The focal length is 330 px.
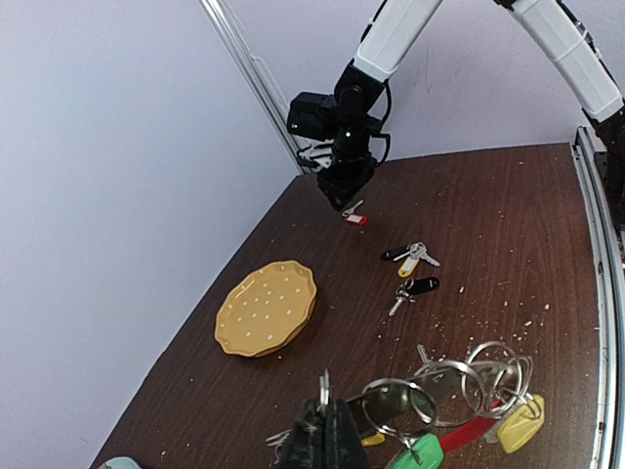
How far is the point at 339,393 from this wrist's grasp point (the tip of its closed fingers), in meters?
0.311

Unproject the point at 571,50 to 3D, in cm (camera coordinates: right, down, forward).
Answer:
(29.7, -23.0, 26.5)

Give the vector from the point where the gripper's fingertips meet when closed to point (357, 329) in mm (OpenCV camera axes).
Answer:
(48, 64, 344)

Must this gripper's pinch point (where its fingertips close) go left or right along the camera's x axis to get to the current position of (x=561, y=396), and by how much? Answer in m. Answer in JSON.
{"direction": "right", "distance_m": 0.239}

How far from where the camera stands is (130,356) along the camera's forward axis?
54.0 centimetres

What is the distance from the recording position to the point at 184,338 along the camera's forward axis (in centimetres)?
59.8

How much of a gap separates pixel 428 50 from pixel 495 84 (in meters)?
0.152

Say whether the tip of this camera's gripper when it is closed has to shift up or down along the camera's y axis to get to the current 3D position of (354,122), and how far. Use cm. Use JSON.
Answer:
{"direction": "up", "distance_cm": 22.3}

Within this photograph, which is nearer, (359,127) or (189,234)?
(359,127)

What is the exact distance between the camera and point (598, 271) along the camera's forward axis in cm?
31.3

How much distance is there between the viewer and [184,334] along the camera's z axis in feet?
1.993

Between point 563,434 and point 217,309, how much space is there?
1.963 feet

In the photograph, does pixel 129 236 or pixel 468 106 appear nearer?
pixel 129 236

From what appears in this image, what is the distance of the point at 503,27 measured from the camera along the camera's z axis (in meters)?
0.452

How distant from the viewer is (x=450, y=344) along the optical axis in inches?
14.02

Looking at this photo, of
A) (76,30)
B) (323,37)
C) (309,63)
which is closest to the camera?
(76,30)

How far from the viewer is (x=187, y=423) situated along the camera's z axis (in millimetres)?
431

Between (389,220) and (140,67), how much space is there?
1.979 feet

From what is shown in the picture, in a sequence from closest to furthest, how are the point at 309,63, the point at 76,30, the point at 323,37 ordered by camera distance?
the point at 76,30 < the point at 323,37 < the point at 309,63

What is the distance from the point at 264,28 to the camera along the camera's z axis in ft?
2.236

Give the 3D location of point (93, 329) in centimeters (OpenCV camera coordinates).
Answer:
(-41.9, 15.6, 48.9)

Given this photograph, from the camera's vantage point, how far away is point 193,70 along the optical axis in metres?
0.657

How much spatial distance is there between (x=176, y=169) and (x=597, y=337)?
76.2cm

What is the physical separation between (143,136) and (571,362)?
77.8 cm

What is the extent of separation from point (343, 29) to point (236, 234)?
531mm

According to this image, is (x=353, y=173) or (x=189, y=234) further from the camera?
(x=189, y=234)

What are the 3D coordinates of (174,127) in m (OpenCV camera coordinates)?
(-0.318, -0.252, 0.630)
